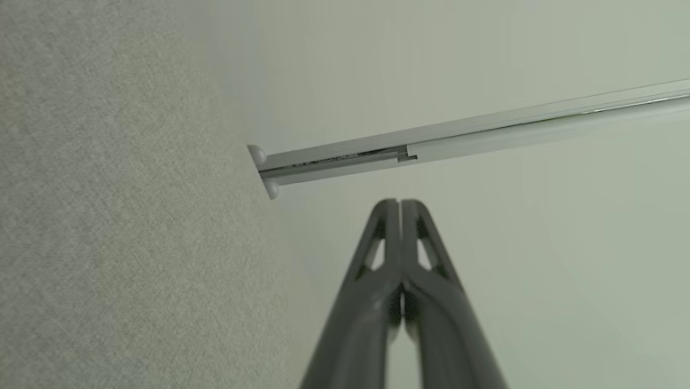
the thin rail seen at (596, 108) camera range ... 0.590 meters
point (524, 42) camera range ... 0.608 meters
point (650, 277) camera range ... 0.803 meters
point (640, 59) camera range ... 0.594 meters
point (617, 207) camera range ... 0.733 meters
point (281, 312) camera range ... 0.403 meters
